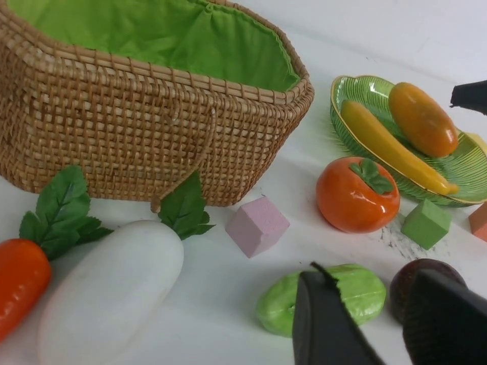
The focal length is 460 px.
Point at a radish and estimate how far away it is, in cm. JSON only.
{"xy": [115, 287], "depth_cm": 27.6}
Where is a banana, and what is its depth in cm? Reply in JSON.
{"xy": [373, 135], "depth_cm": 54.8}
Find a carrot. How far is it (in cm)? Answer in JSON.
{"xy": [5, 287], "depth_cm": 26.2}
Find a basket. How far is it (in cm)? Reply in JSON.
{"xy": [100, 110], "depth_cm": 31.6}
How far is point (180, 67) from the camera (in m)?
0.46
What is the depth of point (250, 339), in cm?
34.2
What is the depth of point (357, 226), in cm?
44.3
